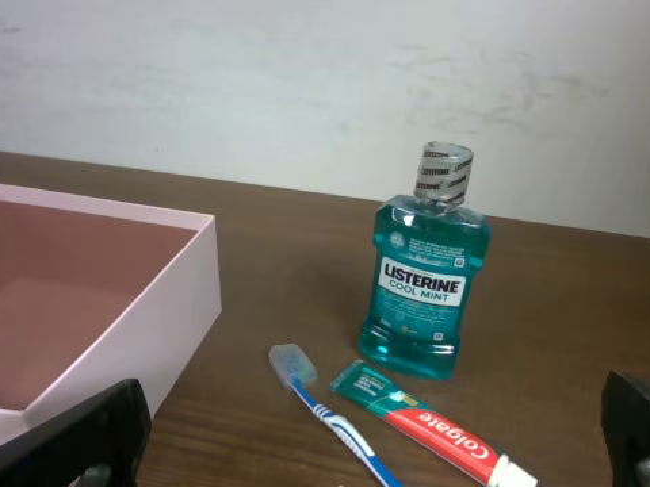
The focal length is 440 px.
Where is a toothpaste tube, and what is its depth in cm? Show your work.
Pixel: (412, 417)
Edge pixels: (425, 446), (443, 418)
Size in the image = sqrt((443 - 425)^2 + (446 - 418)^2) = 33 px
Actual size: about 2.1 cm
Depth = focal length * actual size / size in the image = 440 * 2.1 / 33 = 28.0 cm
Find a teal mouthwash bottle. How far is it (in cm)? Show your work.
Pixel: (431, 238)
Edge pixels: (374, 244), (477, 270)
Size in the image = sqrt((477 - 374)^2 + (270 - 244)^2) = 106 px
Actual size: about 7.0 cm
Depth = focal length * actual size / size in the image = 440 * 7.0 / 106 = 29.1 cm
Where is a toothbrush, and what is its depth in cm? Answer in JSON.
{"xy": [289, 360], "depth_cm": 32.8}
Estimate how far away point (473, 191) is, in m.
0.613
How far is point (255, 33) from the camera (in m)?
0.546
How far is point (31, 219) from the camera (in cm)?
35.5
